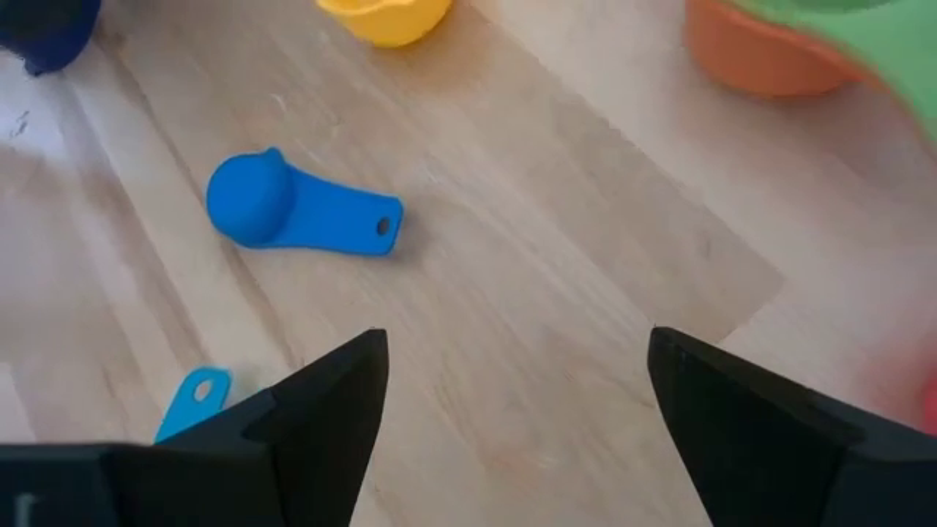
How far are you from the dark blue measuring cup? Measure from the fingertips.
A. 603 mm
B. 337 mm

B.

